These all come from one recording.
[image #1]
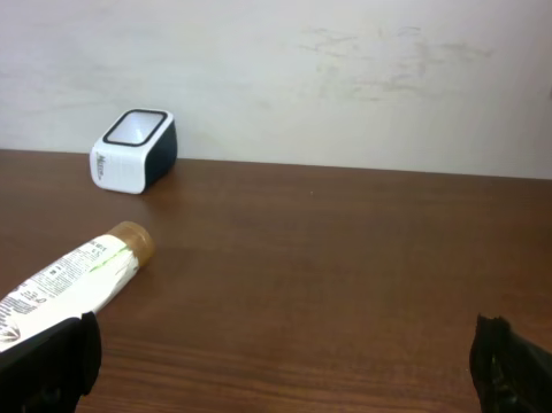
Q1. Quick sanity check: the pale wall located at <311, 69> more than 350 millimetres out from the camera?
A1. Yes

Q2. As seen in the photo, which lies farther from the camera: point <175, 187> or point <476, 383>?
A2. Point <175, 187>

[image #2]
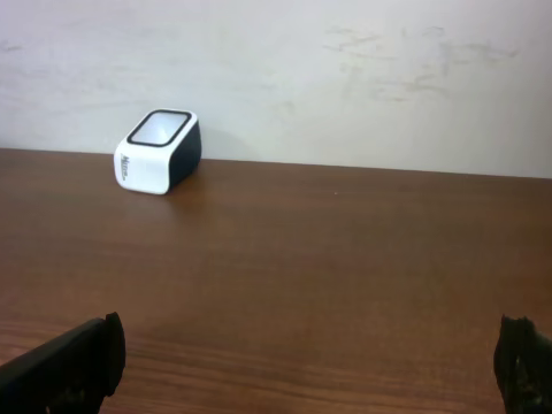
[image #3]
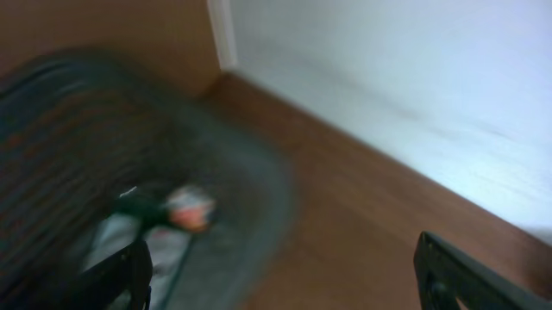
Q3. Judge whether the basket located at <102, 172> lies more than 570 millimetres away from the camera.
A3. No

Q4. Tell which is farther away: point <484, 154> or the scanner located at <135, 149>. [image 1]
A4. Point <484, 154>

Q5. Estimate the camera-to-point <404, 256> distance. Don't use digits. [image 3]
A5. Eighty-nine millimetres

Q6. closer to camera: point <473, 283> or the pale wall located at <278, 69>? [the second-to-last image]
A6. Point <473, 283>

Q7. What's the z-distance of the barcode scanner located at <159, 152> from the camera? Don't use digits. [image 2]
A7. Five hundred nineteen millimetres

